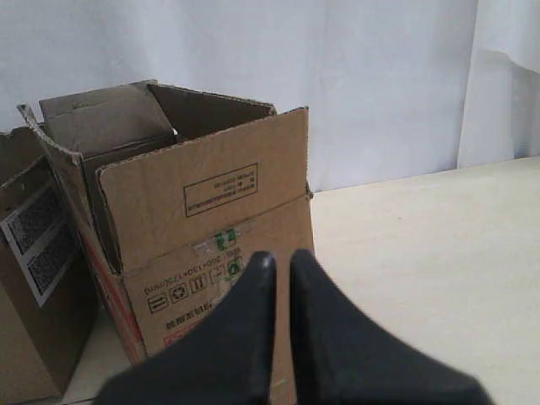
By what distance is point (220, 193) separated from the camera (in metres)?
0.230

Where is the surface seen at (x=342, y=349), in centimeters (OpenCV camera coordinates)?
(1.2, 2.6, 6.6)

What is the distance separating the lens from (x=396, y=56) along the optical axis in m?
0.614

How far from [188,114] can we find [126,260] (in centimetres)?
19.5

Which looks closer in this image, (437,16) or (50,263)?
(50,263)

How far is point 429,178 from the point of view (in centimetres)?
68.8

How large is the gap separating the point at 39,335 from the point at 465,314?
0.386m

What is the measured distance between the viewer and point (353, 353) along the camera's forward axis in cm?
6.5

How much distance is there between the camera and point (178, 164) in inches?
8.21

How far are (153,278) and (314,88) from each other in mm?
456

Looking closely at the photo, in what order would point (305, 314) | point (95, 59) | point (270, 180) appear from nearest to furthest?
point (305, 314)
point (270, 180)
point (95, 59)

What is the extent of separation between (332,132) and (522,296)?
1.122ft

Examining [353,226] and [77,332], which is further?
[353,226]

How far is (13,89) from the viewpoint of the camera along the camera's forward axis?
1.876 feet

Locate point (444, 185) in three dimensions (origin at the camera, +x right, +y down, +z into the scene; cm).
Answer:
(27.6, -0.1, 65.9)

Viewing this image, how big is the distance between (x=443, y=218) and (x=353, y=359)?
55.2cm

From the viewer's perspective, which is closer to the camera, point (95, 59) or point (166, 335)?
point (166, 335)

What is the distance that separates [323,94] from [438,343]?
1.247 ft

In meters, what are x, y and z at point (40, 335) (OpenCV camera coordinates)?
(-0.193, 0.126, 0.355)

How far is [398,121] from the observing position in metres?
0.659

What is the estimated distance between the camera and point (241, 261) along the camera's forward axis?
0.849ft

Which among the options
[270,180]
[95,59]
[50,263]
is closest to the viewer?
[270,180]

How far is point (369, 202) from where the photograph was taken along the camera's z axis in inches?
25.30
